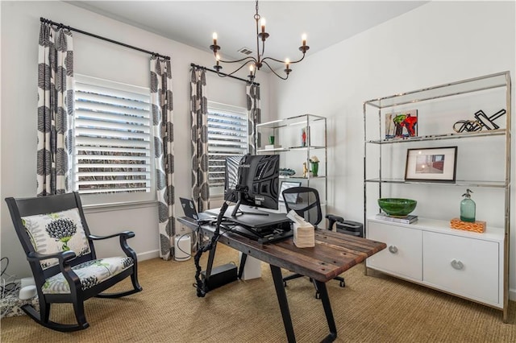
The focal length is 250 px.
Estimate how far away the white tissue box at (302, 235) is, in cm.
157.1
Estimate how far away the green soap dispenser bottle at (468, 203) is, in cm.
226.8
